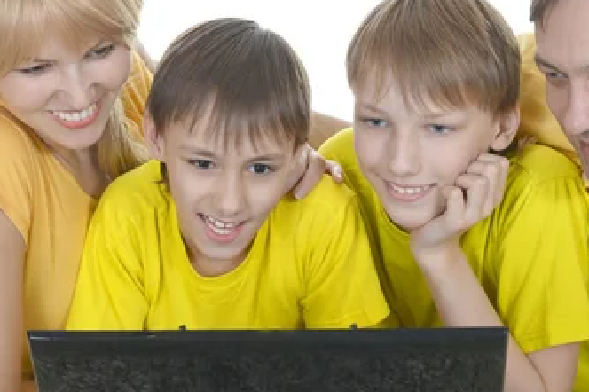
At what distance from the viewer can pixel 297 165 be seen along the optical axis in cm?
220

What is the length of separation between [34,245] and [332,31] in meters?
2.12

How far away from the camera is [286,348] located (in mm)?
1757

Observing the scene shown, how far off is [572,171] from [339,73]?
201 centimetres

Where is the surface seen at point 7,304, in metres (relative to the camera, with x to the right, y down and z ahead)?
(-0.41, 0.15, 2.22)

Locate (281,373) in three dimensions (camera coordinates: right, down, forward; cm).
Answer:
(-2, 21, 178)

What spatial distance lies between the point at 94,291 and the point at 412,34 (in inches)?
23.1

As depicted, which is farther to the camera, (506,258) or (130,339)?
(506,258)

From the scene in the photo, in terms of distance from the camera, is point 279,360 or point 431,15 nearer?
point 279,360

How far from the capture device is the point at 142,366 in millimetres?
1780

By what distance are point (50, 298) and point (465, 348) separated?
0.80 m

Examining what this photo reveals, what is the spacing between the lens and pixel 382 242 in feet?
7.70

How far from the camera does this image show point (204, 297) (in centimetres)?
225

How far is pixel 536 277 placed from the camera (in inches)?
86.8

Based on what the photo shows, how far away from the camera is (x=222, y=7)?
4.30m

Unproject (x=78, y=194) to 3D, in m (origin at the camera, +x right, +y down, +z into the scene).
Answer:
(-0.32, 0.00, 2.32)

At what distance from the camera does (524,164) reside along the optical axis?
2.27 meters

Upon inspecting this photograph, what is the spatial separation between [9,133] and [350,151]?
0.53 m

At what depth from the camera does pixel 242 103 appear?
2.09 metres

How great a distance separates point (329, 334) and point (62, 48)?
2.18ft
